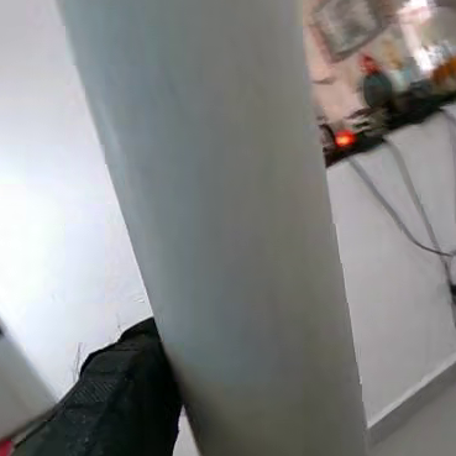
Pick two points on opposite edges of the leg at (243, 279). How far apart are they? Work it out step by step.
Actual size ≈ 3.2 cm
Edges: (148, 294), (340, 264)
Size in the image = √((340 - 148)² + (294 - 264)²) = 194 px
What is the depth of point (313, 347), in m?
0.08
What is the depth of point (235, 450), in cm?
8.4
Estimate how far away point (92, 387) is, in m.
0.07
